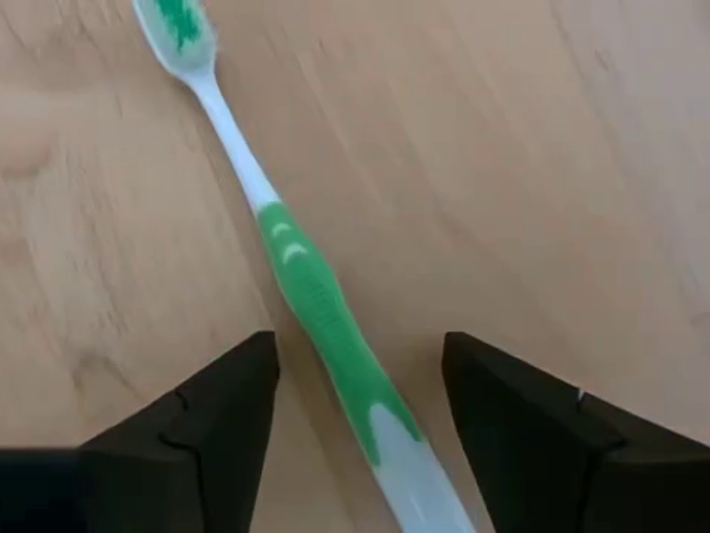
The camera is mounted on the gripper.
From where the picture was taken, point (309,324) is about 0.11 m away.
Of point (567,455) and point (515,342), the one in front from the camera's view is point (567,455).
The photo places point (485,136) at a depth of 0.12 m.
